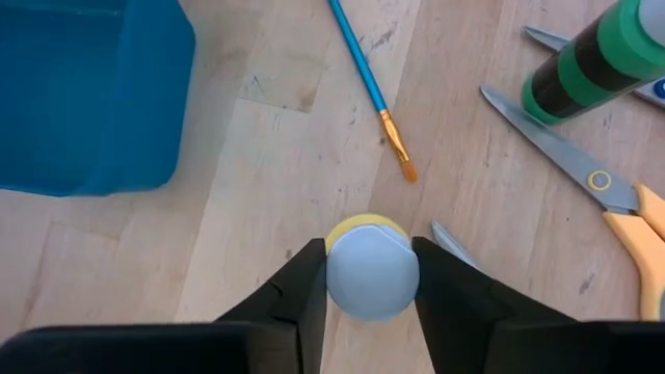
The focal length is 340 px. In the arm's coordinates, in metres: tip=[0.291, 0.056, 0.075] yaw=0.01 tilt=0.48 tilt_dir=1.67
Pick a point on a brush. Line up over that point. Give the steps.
Brush: pixel (369, 87)
Going straight down, the gripper lands at: (366, 248)
Error right in the image ≈ 0.006 m
Error up in the image ≈ 0.088 m
Image right, in the arm's axes = (cos(yaw), sin(yaw)) = (cos(0.01), sin(0.01)) = (1.000, 0.010)
Image up, in the arm's axes = (-sin(yaw), cos(yaw)) = (-0.010, 1.000)
Move = error right × image right + error up × image up = 0.006 × (1.000, 0.010) + 0.088 × (-0.010, 1.000) = (0.005, 0.088) m
Goal = tip + move = (0.291, 0.056) + (0.005, 0.088) = (0.296, 0.144) m
Distance to move = √(0.005² + 0.088²) = 0.088 m
Lined up to begin with (within 0.02 m)? 0.088 ≥ 0.02, so no
